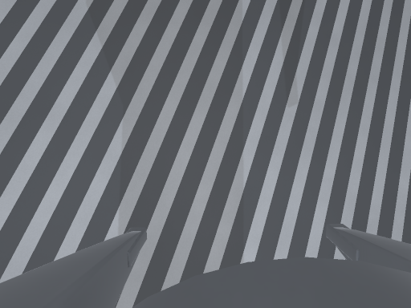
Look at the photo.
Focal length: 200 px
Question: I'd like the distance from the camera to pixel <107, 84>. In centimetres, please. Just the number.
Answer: 13.3

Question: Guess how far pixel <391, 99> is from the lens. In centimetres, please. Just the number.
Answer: 16.7

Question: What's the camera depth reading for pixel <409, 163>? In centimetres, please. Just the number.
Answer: 15.9

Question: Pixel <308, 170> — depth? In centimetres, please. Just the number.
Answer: 14.4

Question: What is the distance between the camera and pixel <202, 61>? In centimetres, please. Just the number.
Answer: 14.6

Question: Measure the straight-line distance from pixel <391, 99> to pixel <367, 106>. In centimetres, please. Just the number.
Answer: 2.5

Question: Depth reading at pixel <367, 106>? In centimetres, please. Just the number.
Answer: 16.2

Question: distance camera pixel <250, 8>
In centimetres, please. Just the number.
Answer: 16.1

